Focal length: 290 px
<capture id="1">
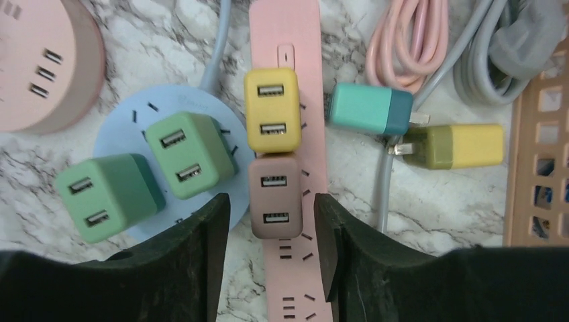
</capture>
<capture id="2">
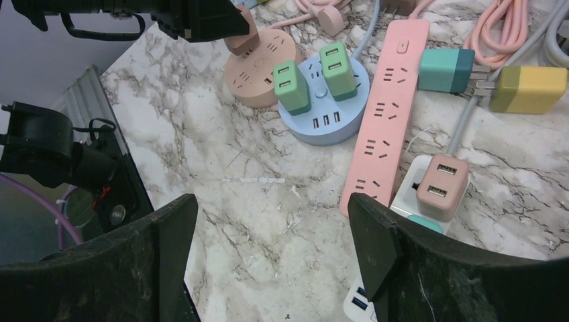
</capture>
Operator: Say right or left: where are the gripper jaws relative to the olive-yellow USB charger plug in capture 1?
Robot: left
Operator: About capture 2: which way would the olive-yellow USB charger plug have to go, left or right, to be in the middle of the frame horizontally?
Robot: left
